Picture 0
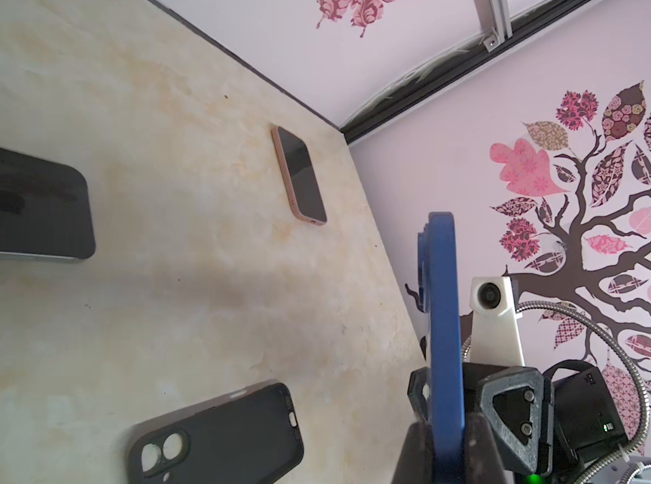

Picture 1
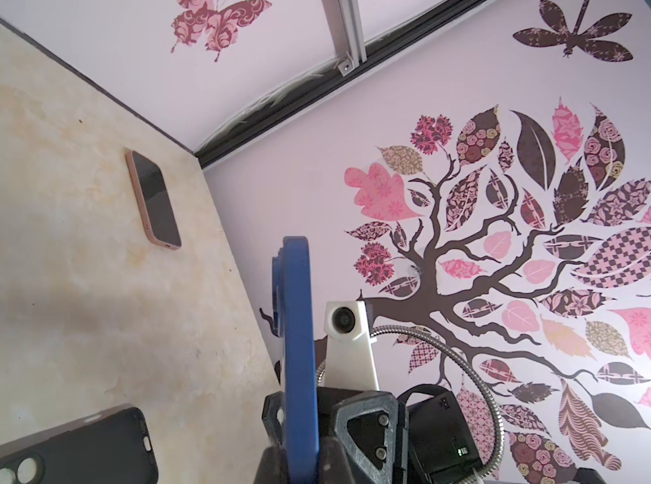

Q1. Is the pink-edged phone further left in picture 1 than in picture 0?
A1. yes

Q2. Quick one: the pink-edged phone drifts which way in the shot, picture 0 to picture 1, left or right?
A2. left

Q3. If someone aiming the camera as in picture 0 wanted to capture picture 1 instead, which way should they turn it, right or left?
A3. right

